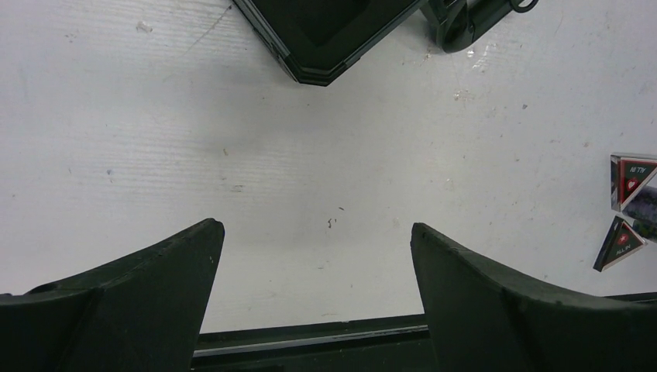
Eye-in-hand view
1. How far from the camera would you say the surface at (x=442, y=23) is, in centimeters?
About 20.3 cm from the camera.
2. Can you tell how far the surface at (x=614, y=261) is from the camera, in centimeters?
Around 39.8 cm.
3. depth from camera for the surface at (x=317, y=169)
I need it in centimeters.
Roughly 26.8 cm.
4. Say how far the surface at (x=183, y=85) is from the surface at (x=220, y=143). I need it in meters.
I'd say 0.045 m.
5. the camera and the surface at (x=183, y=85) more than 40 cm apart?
nope
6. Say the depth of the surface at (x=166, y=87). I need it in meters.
Estimated at 0.220 m.
